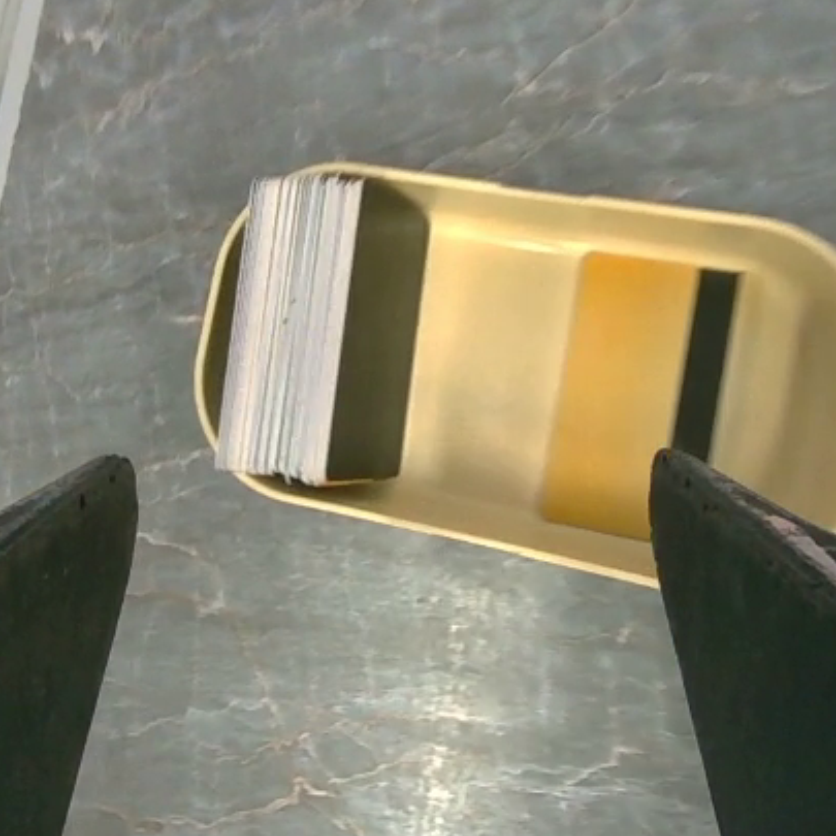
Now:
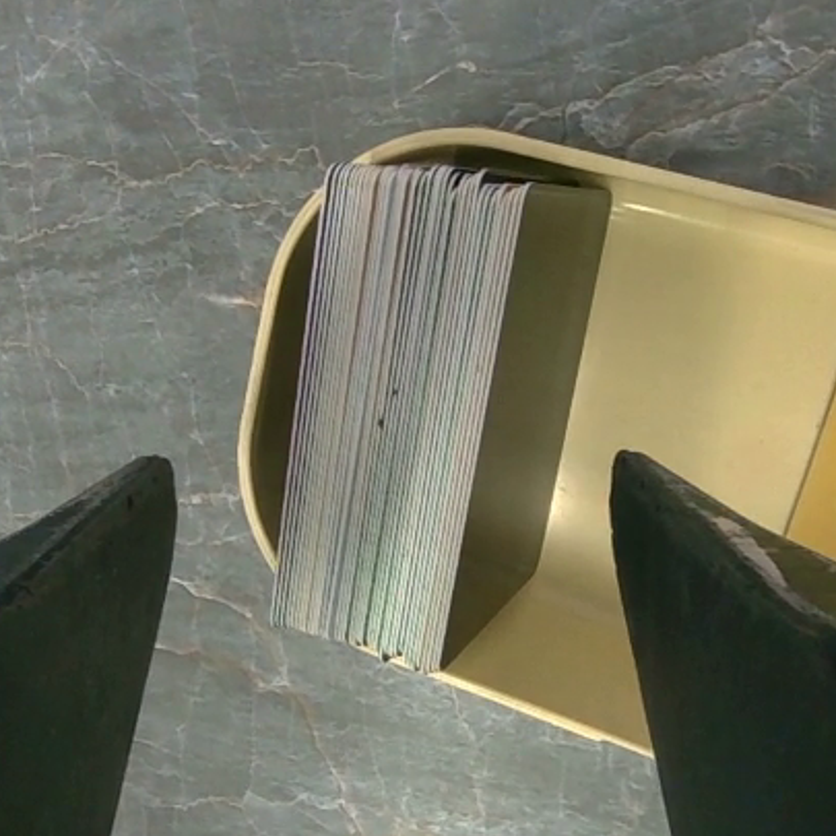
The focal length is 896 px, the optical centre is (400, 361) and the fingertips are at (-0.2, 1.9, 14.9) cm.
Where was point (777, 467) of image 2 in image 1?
[544, 381]
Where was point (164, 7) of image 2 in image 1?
[148, 135]
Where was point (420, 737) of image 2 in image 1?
[324, 631]
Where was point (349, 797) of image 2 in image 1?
[271, 695]
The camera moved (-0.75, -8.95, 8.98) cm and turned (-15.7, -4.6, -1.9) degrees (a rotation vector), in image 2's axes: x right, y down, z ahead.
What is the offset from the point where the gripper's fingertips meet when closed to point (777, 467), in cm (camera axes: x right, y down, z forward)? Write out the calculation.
Same point in image 1: (544, 381)
Lens distortion: small
Without the rotation = (544, 381) rotated by (15.7, 4.6, 1.9) degrees = (629, 135)
Disparity in y = 135 - 467 = -332 px
Pixels from centre = 135 - 361 = -226 px
Depth = (focal length * move down - pixels from centre * move ahead) / disparity = (896 * (-8.95) - (-226) * 8.98) / (-332) = (-8019.2 - (-2029.48)) / (-332) = -5989.72 / (-332) = 18.0 cm
Right of the camera = (x - centre x) * depth / focal length = (777 - 400) * 18.0 / 896 = 7.6 cm
Down from the camera = (y - centre y) * depth / focal length = (467 - 361) * 18.0 / 896 = 2.1 cm
Offset = (right, down, depth) - fingertips = (7.6, 2.1, 18.0) - (-0.2, 1.9, 14.9) = (7.8, 0.2, 3.1) cm
Would closing now pinch that exact spot? no
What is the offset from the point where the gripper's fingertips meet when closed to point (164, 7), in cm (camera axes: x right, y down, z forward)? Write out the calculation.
Same point in image 1: (148, 135)
Lens distortion: small
Without the rotation = (148, 135) rotated by (15.7, 4.6, 1.9) degrees = (212, -154)
Disparity in y = -154 - 7 = -161 px
Pixels from centre = -154 - 361 = -515 px
Depth = (focal length * move down - pixels from centre * move ahead) / disparity = (896 * (-8.95) - (-515) * 8.98) / (-161) = (-8019.2 - (-4624.7)) / (-161) = -3394.5 / (-161) = 21.1 cm
Right of the camera = (x - centre x) * depth / focal length = (164 - 400) * 21.1 / 896 = -5.6 cm
Down from the camera = (y - centre y) * depth / focal length = (7 - 361) * 21.1 / 896 = -8.3 cm
Offset = (right, down, depth) - fingertips = (-5.6, -8.3, 21.1) - (-0.2, 1.9, 14.9) = (-5.4, -10.2, 6.2) cm
Would closing now pinch that exact spot? no
